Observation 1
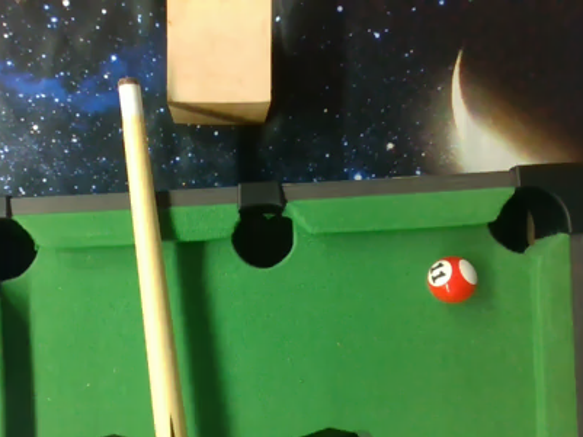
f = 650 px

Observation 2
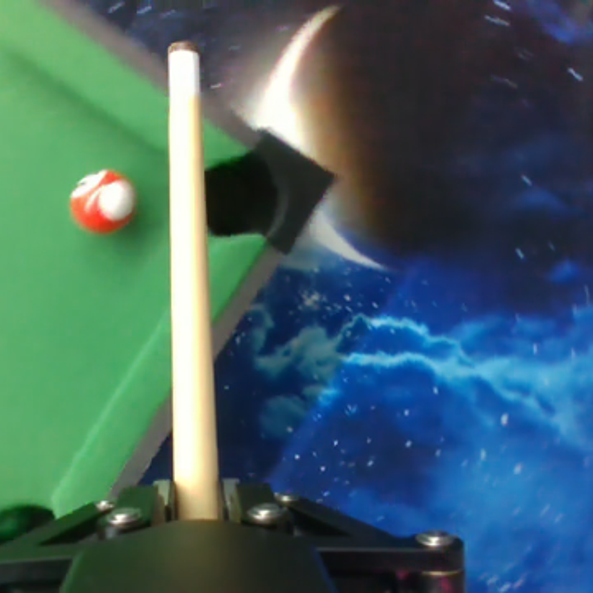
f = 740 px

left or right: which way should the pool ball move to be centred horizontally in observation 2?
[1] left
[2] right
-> 2
